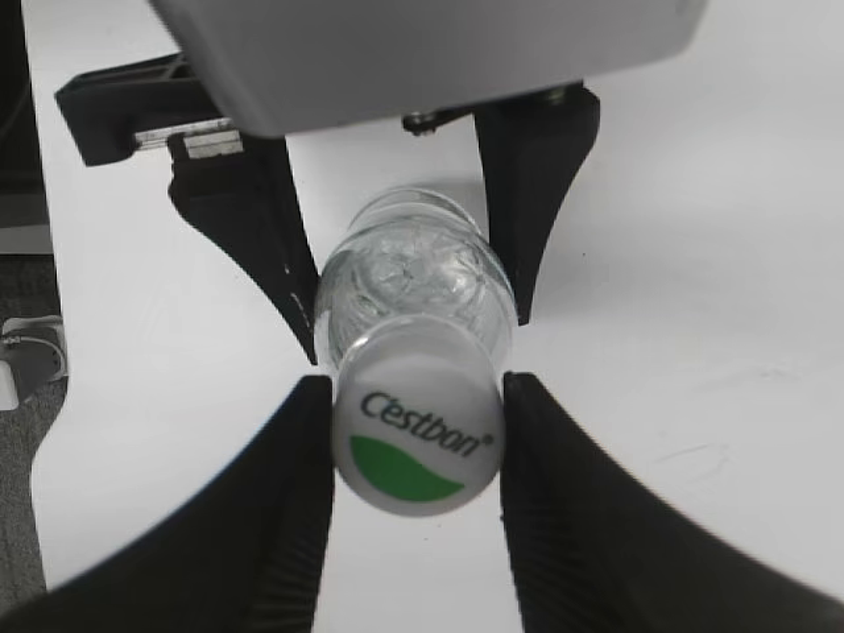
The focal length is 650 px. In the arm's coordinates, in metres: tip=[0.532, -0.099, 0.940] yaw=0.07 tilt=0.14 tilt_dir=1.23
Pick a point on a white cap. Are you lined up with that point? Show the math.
White cap: at (416, 437)
Going straight down, the gripper lands at: (418, 428)
Offset right in the image ~ -0.002 m
Offset up in the image ~ 0.005 m
Image right, in the arm's axes = (cos(yaw), sin(yaw)) = (cos(0.07), sin(0.07)) = (0.998, 0.070)
Image up, in the arm's axes = (-sin(yaw), cos(yaw)) = (-0.070, 0.998)
Move = offset right * image right + offset up * image up = -0.002 * (0.998, 0.070) + 0.005 * (-0.070, 0.998) = (-0.002, 0.005) m
New position = tip + move = (0.532, -0.099) + (-0.002, 0.005) = (0.530, -0.094) m
Distance to move = sqrt((-0.002)**2 + 0.005**2) = 0.005 m
Lined up (within 0.02 m)? 0.005 < 0.02, so yes
